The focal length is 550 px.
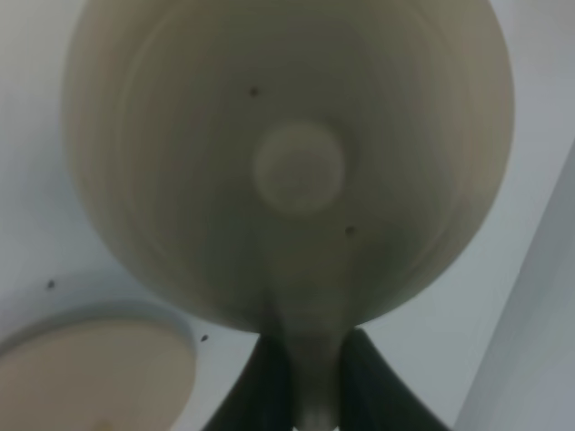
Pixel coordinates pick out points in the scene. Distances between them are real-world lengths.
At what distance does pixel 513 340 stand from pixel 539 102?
0.796ft

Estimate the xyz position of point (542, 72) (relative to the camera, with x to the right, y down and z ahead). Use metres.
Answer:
(0.148, -0.083, 0.325)

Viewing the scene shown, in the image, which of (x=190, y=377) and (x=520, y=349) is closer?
(x=190, y=377)

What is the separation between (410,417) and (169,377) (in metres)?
0.213

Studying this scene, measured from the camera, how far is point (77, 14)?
0.573 feet

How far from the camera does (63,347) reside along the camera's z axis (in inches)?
9.04

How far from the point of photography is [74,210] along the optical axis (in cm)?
20.9

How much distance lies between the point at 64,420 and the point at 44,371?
3.1 cm

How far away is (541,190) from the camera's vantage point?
0.401 m

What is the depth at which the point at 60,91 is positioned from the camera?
0.602ft

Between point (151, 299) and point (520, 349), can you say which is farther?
point (520, 349)

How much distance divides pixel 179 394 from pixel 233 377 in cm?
3.9

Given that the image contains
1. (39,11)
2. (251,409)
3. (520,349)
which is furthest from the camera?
(520,349)

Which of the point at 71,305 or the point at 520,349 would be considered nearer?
the point at 71,305

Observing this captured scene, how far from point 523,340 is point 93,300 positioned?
39.4 centimetres

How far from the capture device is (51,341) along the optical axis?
22.6 centimetres

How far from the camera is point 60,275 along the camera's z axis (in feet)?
0.722

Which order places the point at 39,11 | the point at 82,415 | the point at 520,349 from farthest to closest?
the point at 520,349
the point at 82,415
the point at 39,11

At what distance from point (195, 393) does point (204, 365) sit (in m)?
0.018

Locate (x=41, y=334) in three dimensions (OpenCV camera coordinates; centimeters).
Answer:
(-9.9, 4.8, 22.5)

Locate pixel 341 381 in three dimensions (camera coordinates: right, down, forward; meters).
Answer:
(0.010, 0.031, 0.103)

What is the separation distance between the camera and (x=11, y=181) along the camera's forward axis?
190 millimetres

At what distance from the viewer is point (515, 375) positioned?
1.669 feet
